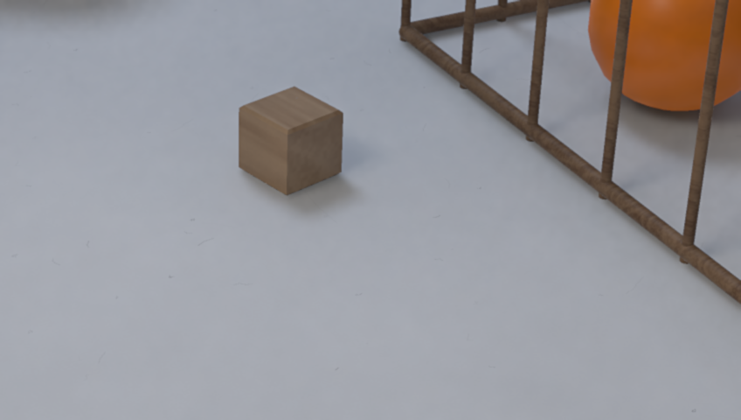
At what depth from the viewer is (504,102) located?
2.382 feet

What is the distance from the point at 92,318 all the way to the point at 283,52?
8.06 inches

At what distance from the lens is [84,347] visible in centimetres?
58.7

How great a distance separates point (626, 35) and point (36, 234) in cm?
21.1

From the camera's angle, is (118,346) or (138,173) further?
(138,173)

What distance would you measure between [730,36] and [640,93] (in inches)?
1.61

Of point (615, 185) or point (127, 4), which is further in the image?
point (127, 4)

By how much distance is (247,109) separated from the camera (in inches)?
26.47

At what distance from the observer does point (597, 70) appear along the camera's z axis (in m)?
0.770

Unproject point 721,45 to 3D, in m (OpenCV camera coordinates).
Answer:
(0.111, -0.052, 0.603)

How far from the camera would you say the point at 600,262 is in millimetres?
642

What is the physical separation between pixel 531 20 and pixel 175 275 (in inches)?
9.79

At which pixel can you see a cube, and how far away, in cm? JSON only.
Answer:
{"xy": [290, 140], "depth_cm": 66.1}

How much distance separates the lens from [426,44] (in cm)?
76.9

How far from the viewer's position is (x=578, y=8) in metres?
0.822

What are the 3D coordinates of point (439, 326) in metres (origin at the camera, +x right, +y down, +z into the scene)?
(0.022, 0.037, 0.604)

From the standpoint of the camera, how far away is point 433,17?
80.9 centimetres

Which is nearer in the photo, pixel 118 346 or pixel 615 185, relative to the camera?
pixel 118 346
